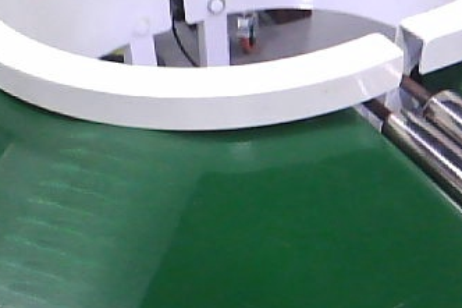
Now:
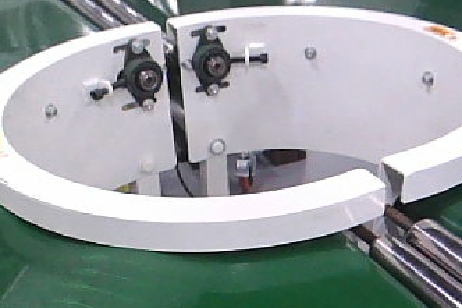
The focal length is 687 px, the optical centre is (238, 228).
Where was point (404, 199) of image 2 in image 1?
[422, 69]
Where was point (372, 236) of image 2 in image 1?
[385, 110]
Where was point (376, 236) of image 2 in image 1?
[390, 110]
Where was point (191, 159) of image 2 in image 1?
[188, 19]
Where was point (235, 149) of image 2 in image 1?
[236, 8]
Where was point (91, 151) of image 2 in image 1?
[78, 10]
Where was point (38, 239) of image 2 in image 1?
[22, 113]
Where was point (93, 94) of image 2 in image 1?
out of view
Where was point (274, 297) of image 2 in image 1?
[279, 180]
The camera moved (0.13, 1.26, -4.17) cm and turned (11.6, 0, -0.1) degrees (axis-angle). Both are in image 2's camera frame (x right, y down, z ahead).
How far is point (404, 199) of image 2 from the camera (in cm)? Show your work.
Same point in image 1: (422, 69)
Lens distortion: small
Corrected for the turn = (422, 69) rotated by (-11.6, 0, 0.1) degrees = (417, 211)
Shift in x = 417 - 404 = 13 px
Pixels from centre = 417 - 238 = 179 px
Depth = (focal length * move right - pixels from centre * move ahead) / shift = (687 * 0.13 - 179 * (-4.17)) / 13 = (89.31 - (-746.43)) / 13 = 835.74 / 13 = 64.3 cm
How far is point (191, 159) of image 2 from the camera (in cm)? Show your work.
Same point in image 1: (188, 19)
Lens distortion: small
Corrected for the turn = (188, 19) rotated by (-11.6, 0, 0.1) degrees = (190, 164)
Shift in y = 164 - 159 = 5 px, too small to triangulate
Depth by eye: about 114.6 cm
